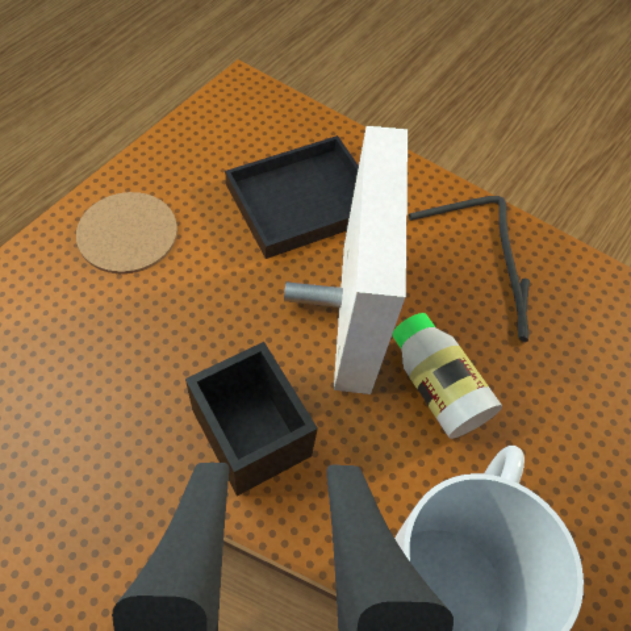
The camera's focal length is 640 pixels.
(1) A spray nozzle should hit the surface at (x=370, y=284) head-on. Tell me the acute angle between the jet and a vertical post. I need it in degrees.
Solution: about 0°
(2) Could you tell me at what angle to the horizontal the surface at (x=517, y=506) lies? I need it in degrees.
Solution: about 89°
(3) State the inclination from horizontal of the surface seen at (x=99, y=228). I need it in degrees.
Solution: about 0°
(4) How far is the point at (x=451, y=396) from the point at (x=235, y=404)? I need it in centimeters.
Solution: about 15 centimetres
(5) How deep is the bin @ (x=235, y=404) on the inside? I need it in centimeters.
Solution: about 5 centimetres
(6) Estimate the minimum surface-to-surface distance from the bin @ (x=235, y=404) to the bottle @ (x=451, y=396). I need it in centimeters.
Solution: about 9 centimetres
